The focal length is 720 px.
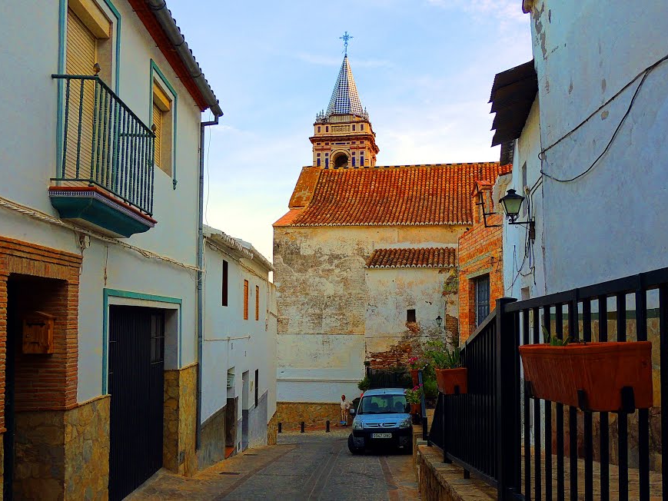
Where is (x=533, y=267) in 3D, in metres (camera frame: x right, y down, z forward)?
(3.15, 0.26, 11.43)

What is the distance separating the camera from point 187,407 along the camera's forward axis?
36.6 feet

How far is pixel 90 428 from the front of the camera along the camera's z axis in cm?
716

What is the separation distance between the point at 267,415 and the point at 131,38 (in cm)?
1580

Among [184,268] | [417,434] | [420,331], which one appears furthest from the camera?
[420,331]

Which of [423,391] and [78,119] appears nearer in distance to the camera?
[78,119]

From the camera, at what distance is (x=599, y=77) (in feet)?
25.1

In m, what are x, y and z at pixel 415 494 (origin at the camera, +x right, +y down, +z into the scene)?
(1.18, 3.55, 10.51)

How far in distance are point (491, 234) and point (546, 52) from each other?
24.3 feet

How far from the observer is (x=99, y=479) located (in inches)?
291

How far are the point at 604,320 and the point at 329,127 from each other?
43965 mm

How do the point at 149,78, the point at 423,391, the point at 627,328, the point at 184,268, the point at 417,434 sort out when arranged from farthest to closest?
the point at 423,391 > the point at 417,434 > the point at 184,268 > the point at 149,78 > the point at 627,328

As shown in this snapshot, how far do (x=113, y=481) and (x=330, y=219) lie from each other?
21.4 meters

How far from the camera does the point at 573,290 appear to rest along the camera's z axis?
10.5 ft

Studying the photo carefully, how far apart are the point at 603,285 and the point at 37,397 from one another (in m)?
5.27

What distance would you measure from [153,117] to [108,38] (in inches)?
81.6

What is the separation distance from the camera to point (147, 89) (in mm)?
9100

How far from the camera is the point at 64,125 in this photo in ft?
20.9

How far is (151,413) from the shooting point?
987 cm

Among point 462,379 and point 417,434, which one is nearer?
point 462,379

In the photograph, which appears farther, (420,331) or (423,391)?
(420,331)

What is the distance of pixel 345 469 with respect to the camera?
1375cm

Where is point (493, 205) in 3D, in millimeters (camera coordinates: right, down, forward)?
(3730, -1049, 16857)
